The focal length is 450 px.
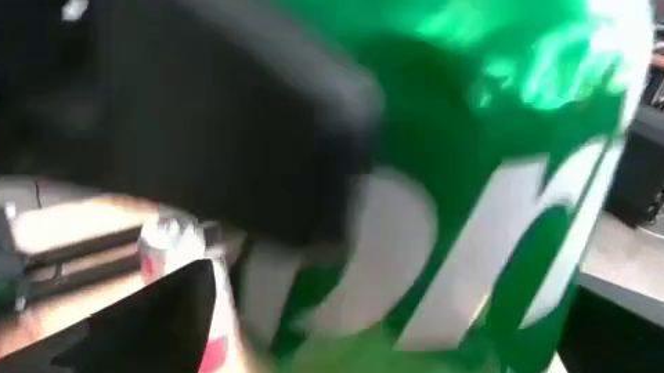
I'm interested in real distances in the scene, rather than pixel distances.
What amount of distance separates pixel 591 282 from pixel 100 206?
69.8cm

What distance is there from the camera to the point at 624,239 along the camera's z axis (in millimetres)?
2312

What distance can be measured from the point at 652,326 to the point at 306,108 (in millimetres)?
67

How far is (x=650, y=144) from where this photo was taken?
7.422 ft

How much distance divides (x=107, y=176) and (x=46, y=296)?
1.797ft

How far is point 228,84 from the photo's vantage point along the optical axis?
0.051m

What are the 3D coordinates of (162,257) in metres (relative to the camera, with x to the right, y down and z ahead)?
(-0.160, 0.068, 0.426)

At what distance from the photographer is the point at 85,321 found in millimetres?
73

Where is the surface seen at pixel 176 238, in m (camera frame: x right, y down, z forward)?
(-0.154, 0.052, 0.448)

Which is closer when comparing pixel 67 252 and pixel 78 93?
pixel 78 93

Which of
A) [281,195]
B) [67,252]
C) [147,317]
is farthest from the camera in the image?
[67,252]

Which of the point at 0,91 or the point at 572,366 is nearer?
the point at 0,91

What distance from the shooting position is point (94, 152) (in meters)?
0.063

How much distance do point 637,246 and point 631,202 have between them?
255 millimetres

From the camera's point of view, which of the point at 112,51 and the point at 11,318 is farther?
the point at 11,318

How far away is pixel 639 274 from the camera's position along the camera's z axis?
2.072 metres

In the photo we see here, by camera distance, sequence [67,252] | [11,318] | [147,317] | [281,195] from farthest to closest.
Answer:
[67,252] → [11,318] → [147,317] → [281,195]

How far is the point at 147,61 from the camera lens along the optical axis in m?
0.055

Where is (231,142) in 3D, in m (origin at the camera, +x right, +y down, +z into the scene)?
(-0.012, -0.005, 0.053)

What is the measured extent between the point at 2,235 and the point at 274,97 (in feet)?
2.042

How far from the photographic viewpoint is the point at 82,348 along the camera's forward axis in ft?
0.208

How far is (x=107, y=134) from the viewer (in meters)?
0.061

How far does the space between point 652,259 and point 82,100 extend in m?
2.727
